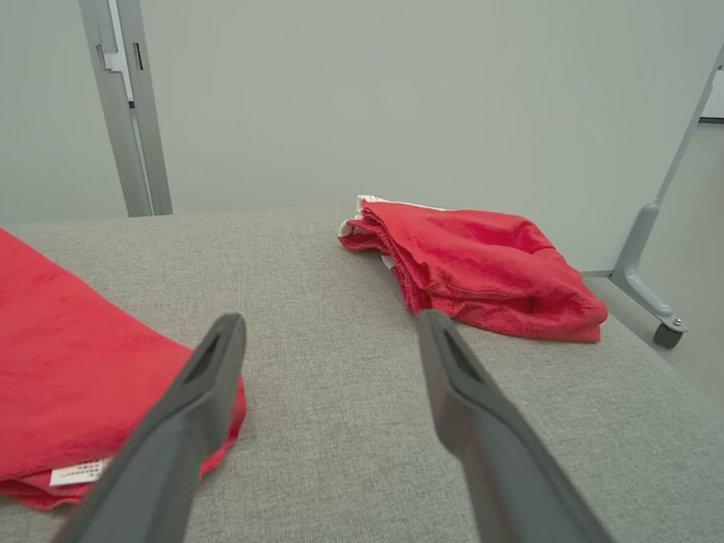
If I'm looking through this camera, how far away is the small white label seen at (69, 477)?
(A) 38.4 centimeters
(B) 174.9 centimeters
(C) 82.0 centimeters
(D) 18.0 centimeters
(D) 18.0 centimeters
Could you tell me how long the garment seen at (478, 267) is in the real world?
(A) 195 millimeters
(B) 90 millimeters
(A) 195 millimeters
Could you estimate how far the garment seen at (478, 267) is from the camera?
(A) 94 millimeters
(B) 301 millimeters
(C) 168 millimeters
(B) 301 millimeters
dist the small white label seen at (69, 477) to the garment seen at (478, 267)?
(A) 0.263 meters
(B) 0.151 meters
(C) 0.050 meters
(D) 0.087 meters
(A) 0.263 meters
